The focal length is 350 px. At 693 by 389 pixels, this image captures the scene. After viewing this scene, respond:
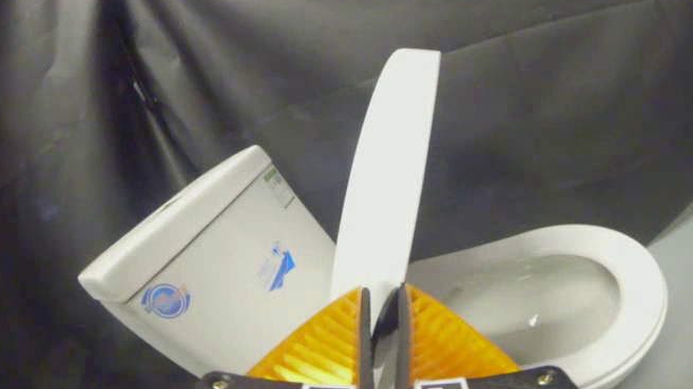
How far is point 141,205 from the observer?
620 mm

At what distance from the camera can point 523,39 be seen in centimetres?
52.6

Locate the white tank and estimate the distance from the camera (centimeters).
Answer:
(204, 264), 35.6 centimeters

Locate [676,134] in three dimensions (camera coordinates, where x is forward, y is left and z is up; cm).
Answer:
(49.2, -72.7, 12.8)

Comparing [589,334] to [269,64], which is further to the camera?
[269,64]

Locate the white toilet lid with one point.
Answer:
(387, 178)

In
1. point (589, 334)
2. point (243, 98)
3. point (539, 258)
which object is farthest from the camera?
point (243, 98)

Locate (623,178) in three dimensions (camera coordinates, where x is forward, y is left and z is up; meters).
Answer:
(0.602, -0.625, 0.023)

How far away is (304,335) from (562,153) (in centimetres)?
71.6

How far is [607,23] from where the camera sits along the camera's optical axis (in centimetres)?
43.8

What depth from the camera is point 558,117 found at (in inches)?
23.16

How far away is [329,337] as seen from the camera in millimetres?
107

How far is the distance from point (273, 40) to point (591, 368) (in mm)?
862

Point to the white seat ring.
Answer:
(632, 295)

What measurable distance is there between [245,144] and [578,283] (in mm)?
765

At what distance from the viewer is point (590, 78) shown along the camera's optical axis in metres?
0.516

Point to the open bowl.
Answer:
[530, 300]

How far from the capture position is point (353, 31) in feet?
2.054

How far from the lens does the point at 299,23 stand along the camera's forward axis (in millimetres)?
649

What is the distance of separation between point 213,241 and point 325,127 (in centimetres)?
47.3

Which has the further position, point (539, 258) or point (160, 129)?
point (160, 129)
